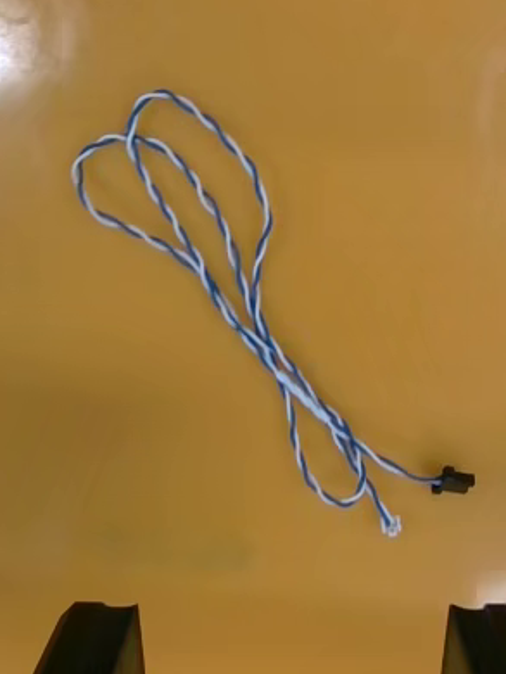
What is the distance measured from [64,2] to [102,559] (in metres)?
0.172

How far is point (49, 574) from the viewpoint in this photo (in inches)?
9.38

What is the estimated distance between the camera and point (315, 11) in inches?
6.92

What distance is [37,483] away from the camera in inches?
8.99

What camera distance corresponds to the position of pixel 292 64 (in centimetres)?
18.0

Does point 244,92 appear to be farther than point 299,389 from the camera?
No

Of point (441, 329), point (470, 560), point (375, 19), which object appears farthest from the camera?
point (470, 560)

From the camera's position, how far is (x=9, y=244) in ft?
0.673

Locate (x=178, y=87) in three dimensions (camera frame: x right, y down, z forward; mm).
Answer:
(-20, -69, 186)

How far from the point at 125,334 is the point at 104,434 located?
34 mm

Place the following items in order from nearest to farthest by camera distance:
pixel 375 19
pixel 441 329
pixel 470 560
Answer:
1. pixel 375 19
2. pixel 441 329
3. pixel 470 560

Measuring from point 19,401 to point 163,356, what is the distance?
0.161 ft

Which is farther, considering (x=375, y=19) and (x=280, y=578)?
(x=280, y=578)

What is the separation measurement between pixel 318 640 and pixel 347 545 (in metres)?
0.038

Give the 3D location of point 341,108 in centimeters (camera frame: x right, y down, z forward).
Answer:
(2.4, -6.3, 18.2)

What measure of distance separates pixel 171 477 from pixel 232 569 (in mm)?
38

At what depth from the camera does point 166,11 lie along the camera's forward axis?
18.0 centimetres

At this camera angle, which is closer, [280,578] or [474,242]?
[474,242]

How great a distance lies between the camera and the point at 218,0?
0.178 m

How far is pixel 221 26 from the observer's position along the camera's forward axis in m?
0.180

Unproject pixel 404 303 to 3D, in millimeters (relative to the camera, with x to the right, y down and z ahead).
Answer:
(44, -10, 196)

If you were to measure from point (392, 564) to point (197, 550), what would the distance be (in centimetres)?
6.4

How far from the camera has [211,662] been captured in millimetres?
242
